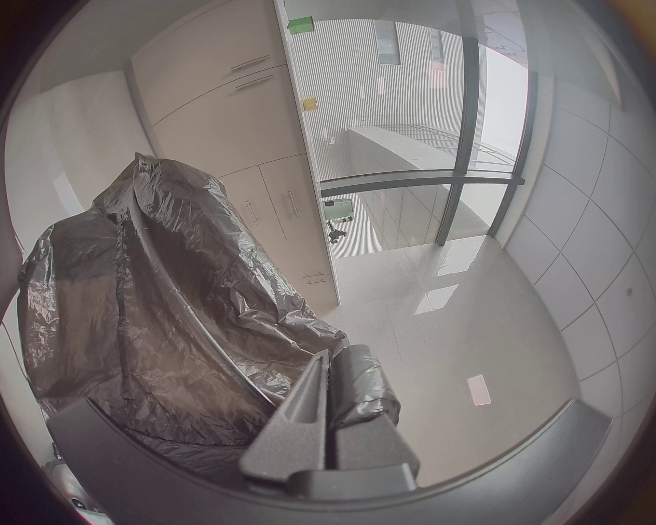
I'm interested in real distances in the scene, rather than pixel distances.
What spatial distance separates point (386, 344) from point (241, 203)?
1.350m

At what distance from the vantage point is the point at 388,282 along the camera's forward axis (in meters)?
1.647

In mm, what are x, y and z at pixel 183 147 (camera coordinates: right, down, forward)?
(-652, -524, 574)

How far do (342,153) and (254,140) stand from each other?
0.776m

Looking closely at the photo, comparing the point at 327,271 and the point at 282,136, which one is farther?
the point at 327,271

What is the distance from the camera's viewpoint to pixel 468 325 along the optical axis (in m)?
1.186

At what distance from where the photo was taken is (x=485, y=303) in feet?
4.177

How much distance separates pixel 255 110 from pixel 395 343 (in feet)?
5.311

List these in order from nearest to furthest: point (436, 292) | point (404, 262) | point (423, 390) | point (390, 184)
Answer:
point (423, 390) < point (390, 184) < point (436, 292) < point (404, 262)

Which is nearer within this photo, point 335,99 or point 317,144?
point 335,99

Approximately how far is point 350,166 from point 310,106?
21.93 inches

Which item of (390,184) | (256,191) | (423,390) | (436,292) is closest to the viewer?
(256,191)

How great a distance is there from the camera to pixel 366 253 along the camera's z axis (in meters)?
1.964

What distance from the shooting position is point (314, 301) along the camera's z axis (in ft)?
4.957

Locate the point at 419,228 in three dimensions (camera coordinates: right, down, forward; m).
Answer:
(0.998, -0.370, 1.764)

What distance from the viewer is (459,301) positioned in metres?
1.354

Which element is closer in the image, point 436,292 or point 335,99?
point 335,99

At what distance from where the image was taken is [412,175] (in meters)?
1.237

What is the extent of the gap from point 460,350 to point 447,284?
25.50 inches

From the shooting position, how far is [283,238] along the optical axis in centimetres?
100.4

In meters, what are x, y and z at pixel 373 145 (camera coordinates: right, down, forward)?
(0.349, -0.880, 1.153)

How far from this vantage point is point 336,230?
1.451 m

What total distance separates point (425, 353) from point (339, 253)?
127.9cm
